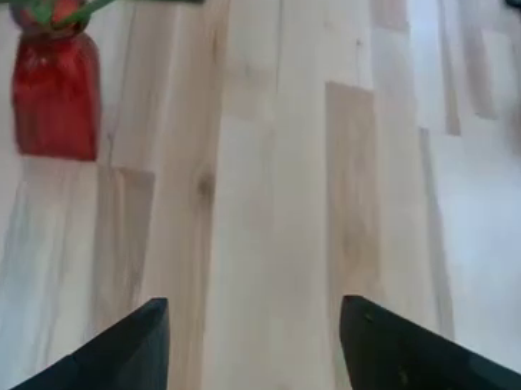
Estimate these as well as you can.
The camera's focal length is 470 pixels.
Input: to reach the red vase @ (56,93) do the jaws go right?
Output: no
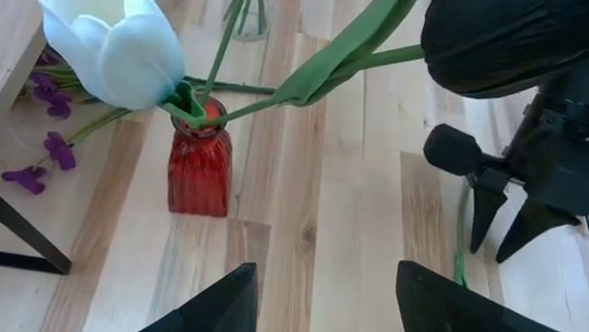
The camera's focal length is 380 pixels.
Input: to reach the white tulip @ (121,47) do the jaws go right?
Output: no
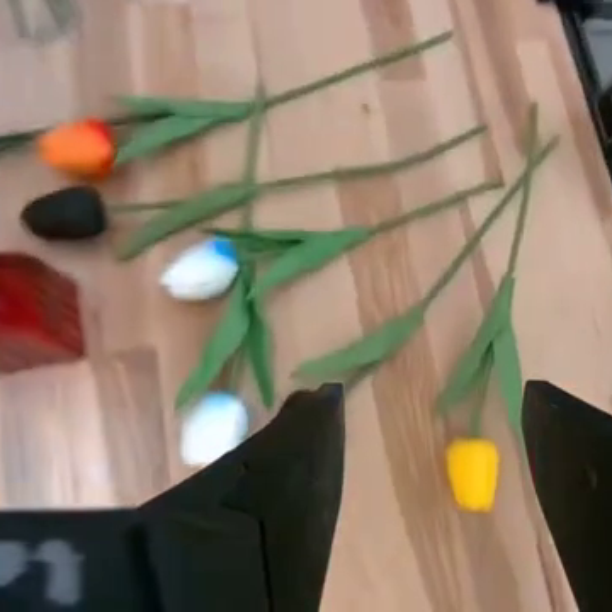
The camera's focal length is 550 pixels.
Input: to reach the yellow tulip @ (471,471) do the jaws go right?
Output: yes
